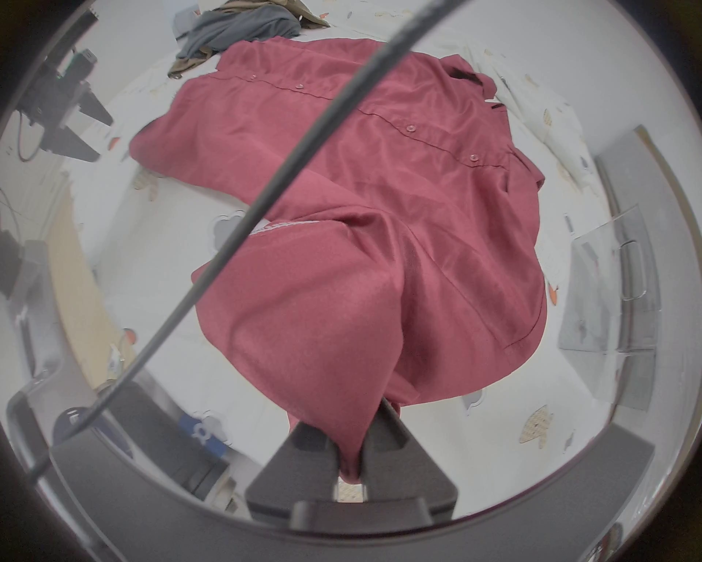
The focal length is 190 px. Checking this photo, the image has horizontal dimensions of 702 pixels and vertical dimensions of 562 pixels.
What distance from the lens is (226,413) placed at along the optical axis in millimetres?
132

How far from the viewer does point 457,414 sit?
14.7 cm

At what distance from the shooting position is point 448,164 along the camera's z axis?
0.18 metres

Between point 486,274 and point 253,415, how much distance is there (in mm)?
229

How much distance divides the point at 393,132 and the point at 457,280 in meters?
0.18

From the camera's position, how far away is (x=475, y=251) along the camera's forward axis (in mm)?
140

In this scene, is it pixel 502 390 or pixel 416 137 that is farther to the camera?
pixel 416 137

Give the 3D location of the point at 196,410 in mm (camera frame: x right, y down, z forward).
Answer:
(-148, 123, 128)

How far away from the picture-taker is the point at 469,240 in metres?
0.14

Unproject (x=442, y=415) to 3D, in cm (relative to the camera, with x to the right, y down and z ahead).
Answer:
(8.6, 12.5, 14.5)

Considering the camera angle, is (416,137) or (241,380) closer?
(241,380)

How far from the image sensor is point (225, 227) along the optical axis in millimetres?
157

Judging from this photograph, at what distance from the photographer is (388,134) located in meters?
0.18

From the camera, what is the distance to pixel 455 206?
0.517ft

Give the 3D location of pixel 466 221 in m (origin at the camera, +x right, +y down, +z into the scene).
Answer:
(0.105, -0.054, 0.151)

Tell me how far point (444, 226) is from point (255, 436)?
253 millimetres

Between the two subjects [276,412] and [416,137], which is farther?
[416,137]

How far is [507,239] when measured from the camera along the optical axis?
13.8 centimetres

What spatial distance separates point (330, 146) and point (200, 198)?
150 mm

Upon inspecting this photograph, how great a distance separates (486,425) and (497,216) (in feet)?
0.71

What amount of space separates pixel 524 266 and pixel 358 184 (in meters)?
0.17
